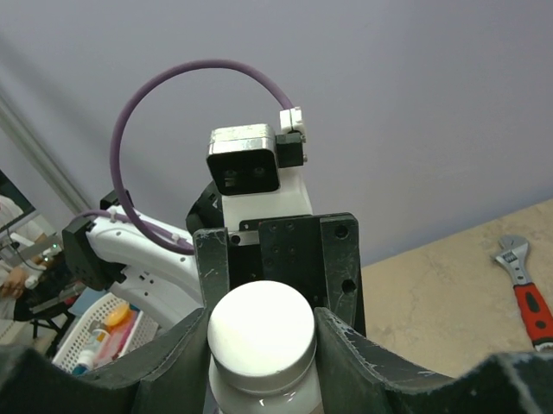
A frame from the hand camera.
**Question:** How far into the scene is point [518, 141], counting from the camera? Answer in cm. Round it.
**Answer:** 69 centimeters

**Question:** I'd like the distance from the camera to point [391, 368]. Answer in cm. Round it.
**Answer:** 8 centimeters

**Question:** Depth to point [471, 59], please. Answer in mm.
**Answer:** 627 millimeters

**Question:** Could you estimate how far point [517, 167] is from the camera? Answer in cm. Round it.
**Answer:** 71 centimeters

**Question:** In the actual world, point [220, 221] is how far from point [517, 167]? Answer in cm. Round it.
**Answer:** 65 centimeters

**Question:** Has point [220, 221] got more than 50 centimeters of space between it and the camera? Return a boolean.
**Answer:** false

